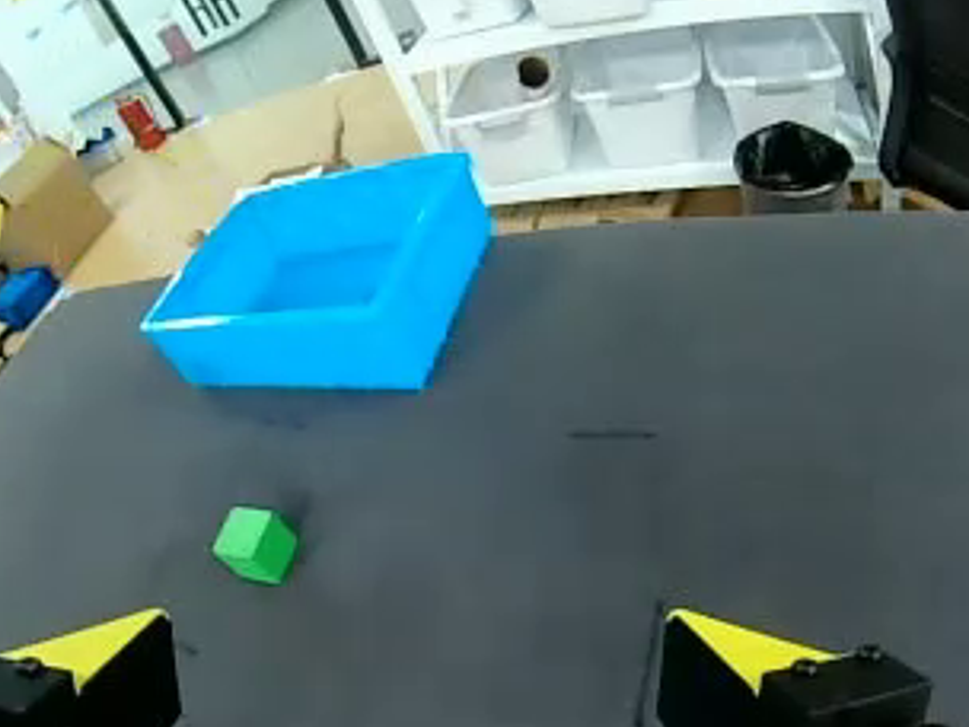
Looking at the picture, what's the actual width of the green cube at pixel (253, 546)?
1.8 inches
